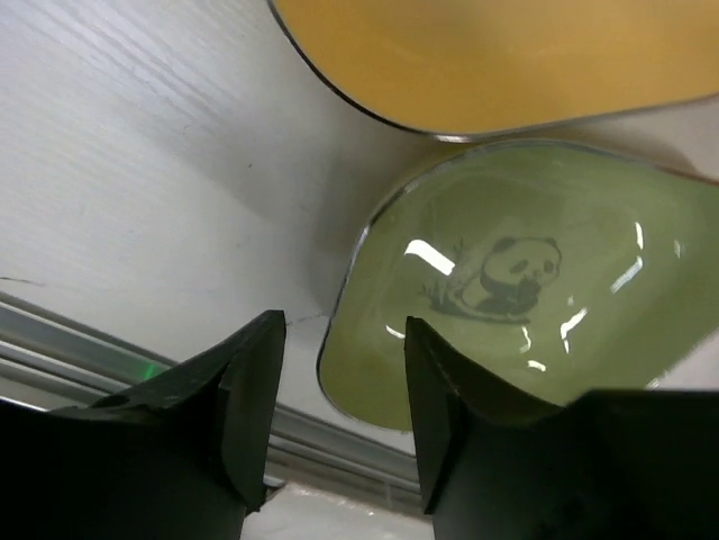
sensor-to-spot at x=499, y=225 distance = 170 mm.
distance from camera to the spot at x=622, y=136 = 149 mm.
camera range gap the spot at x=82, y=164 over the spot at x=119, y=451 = 95 mm.
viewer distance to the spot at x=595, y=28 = 123 mm.
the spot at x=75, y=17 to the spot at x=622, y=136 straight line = 171 mm.
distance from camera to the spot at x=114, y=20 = 119 mm.
